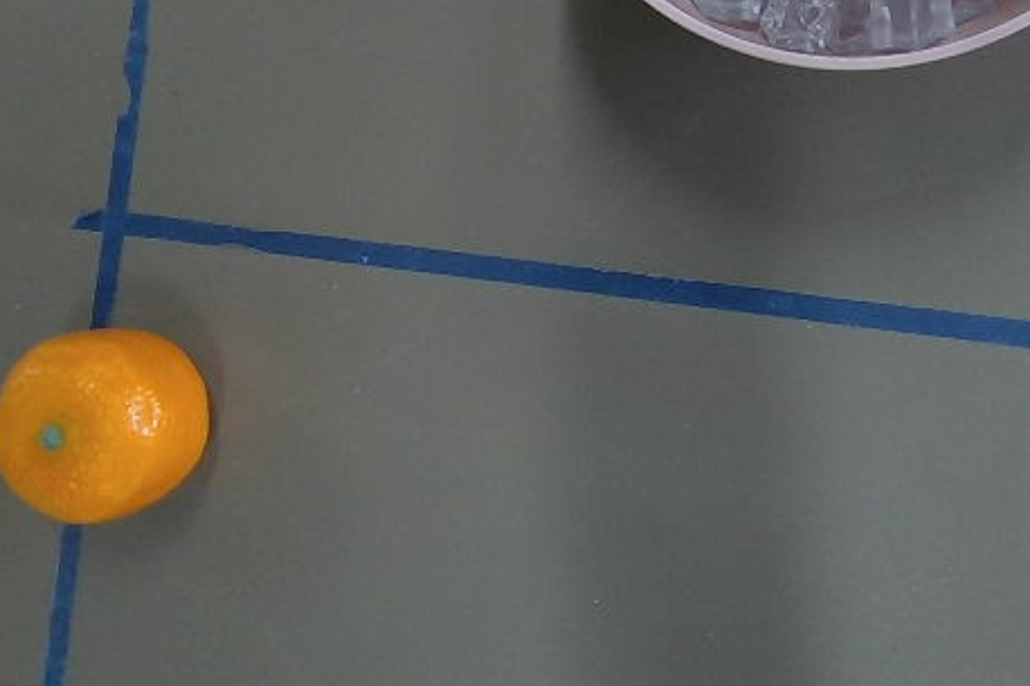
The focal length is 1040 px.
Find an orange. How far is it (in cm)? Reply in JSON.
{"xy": [102, 412], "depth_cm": 38.0}
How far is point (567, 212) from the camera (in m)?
0.411
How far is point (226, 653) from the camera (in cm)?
42.4
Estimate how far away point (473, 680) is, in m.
0.409
